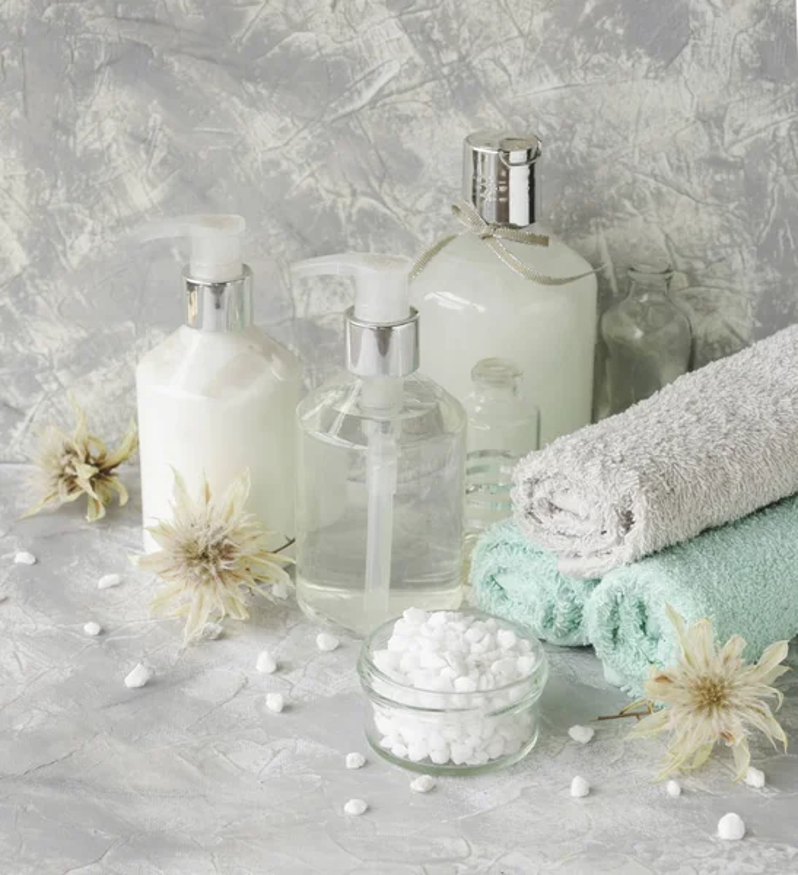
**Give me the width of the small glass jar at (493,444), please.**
1.3in wide.

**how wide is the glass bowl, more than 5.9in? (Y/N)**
N

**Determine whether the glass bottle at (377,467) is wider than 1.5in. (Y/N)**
Y

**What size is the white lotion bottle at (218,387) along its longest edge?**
Somewhere around 6.2in.

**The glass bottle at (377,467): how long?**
That's around 6.6in.

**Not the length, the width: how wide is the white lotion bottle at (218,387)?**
About 3.0in, judging by the image.

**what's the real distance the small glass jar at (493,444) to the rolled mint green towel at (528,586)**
Close to 4.4in.

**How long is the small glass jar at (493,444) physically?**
Approximately 4.2in.

